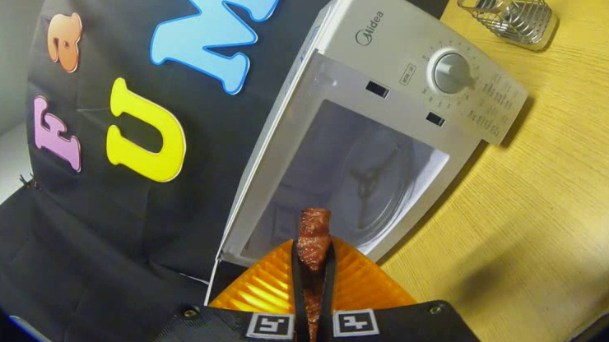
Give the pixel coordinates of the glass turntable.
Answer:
[373, 190]

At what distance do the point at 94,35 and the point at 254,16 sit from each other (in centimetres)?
53.1

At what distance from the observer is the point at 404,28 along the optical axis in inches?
6.37

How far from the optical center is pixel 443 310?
6.8 cm

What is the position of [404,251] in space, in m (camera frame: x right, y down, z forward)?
(0.140, 0.138, 0.354)

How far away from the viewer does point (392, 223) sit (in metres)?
0.336

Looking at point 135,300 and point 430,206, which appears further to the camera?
point 135,300

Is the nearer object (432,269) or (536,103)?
(536,103)

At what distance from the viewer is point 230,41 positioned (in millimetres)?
534

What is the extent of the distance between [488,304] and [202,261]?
3.070ft

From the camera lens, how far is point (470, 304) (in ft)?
0.704

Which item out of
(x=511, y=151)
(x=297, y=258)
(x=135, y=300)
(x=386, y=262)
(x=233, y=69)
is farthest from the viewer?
(x=135, y=300)

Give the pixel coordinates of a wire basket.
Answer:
(511, 11)

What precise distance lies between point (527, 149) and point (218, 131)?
658 mm

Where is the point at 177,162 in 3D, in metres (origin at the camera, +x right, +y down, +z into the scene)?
(-0.369, -0.019, 0.724)

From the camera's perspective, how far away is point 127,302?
691 millimetres

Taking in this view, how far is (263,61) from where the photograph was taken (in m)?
0.561

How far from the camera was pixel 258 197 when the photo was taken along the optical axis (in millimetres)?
264

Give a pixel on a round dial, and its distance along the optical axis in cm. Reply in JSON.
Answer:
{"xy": [452, 71], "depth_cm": 18.1}

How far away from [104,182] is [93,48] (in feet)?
1.692

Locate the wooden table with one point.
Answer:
[585,173]
